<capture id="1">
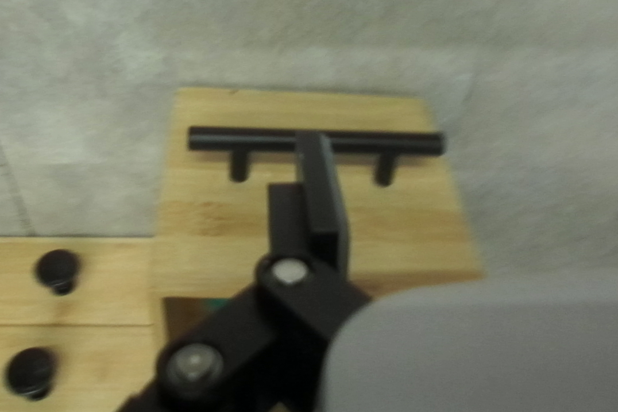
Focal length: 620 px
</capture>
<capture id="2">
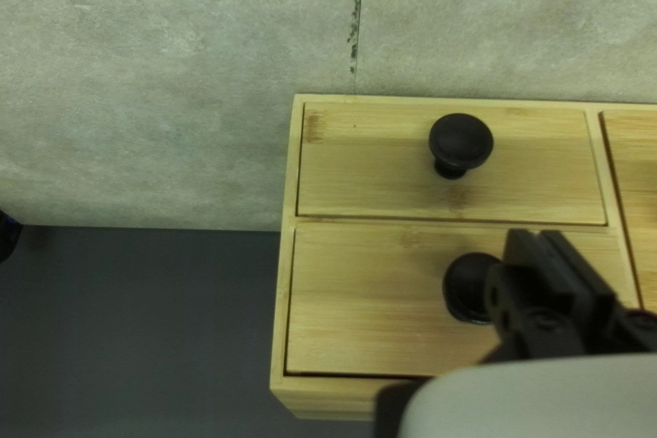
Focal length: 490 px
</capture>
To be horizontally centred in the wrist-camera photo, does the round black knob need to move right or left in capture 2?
left
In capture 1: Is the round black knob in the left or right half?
left
